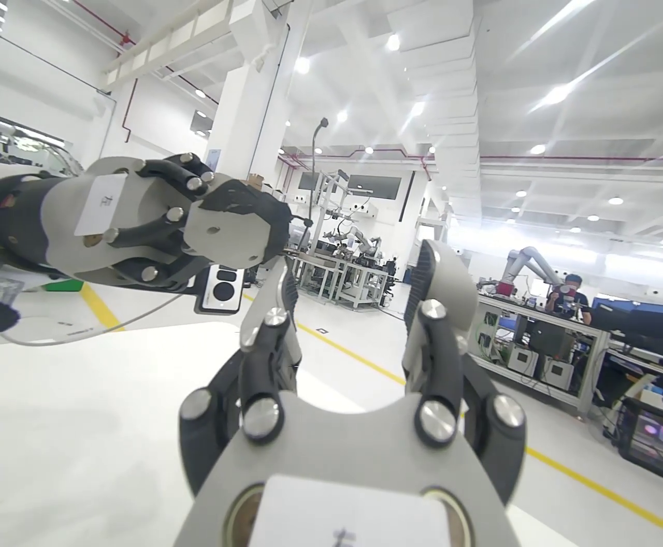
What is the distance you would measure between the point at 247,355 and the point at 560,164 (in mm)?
6613

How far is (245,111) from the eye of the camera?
4.681m

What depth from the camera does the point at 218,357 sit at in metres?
0.514

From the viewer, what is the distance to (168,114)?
5.527 metres

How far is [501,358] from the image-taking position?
274.5 centimetres

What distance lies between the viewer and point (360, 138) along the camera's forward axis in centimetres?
602.0

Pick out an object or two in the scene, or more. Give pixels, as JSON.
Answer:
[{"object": "zip tie", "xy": [313, 165]}]

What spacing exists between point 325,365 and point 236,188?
6.981 feet

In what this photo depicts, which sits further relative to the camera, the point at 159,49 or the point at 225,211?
the point at 159,49

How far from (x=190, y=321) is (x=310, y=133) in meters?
5.790

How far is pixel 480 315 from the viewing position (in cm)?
290.4

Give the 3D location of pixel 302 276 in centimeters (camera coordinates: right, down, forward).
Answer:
(-96.7, 40.0, 454.3)

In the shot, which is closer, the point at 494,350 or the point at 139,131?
the point at 494,350

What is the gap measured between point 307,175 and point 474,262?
5.106 m

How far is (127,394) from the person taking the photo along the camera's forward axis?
0.349 m

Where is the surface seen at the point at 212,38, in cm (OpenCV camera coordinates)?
(-253.1, -394.6, 418.9)

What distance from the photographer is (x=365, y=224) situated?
654.3 cm

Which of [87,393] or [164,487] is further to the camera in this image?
[87,393]
